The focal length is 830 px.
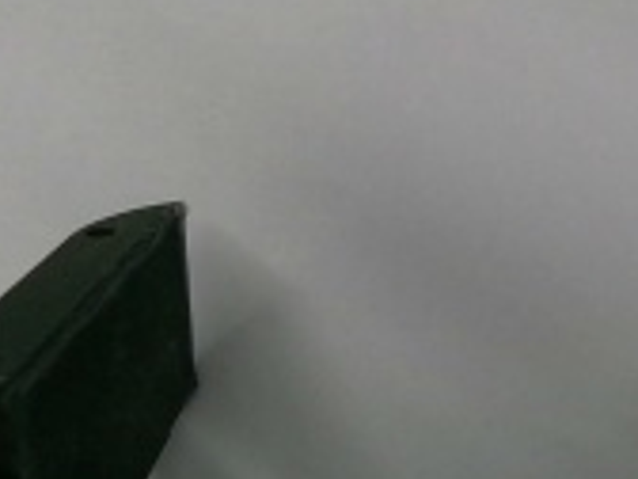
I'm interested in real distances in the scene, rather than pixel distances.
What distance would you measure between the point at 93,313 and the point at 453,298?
0.168ft

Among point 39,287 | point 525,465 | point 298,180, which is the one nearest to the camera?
point 39,287

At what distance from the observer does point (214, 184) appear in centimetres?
11.9

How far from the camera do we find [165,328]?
8.4cm

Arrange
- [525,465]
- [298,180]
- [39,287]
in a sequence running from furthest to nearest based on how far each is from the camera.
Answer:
[298,180]
[525,465]
[39,287]

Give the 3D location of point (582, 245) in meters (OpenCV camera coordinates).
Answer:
(0.036, 0.001, 0.109)

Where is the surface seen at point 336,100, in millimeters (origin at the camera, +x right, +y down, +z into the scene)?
(3, -21, 123)

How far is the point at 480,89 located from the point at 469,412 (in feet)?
0.159

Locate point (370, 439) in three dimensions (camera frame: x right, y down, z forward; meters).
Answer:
(0.007, 0.024, 0.101)

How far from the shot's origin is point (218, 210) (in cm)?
11.7

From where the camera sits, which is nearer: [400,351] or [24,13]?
[400,351]

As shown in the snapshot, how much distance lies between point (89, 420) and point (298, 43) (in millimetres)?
74

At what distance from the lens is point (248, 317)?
0.360 ft

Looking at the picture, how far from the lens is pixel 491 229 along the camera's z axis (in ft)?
0.365

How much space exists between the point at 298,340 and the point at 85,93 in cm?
5.2

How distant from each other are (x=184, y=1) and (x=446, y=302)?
65mm

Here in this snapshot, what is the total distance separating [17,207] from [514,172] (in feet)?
0.229

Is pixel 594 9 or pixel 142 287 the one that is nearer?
pixel 142 287

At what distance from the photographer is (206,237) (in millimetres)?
115

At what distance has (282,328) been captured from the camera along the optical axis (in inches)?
4.27

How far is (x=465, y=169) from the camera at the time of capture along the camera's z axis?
0.379ft

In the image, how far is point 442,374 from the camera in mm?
104

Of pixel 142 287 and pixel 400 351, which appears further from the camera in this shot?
pixel 400 351
